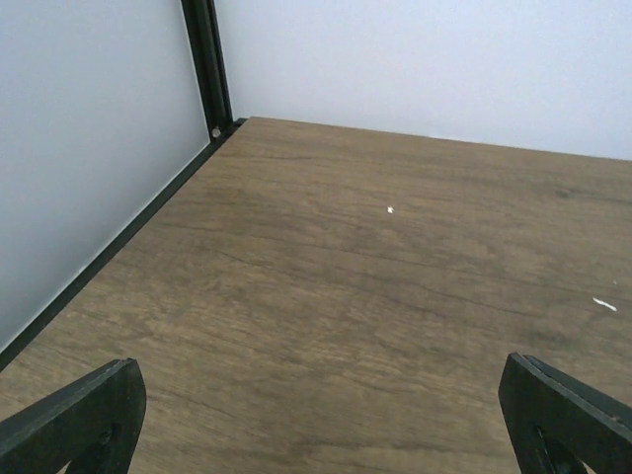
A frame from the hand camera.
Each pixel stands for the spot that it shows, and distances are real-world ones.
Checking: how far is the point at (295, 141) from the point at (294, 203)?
Straight line: 5.1 inches.
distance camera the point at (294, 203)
About 14.9 inches from the camera.
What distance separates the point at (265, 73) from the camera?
Approximately 20.4 inches.
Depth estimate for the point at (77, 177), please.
Depth: 13.9 inches.
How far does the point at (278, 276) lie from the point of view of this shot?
It's roughly 12.1 inches from the lens.
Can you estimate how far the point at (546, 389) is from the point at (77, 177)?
Around 15.5 inches, point to point.
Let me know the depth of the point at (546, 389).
Its depth is about 3.0 inches.
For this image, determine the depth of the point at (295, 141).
That's 18.8 inches.
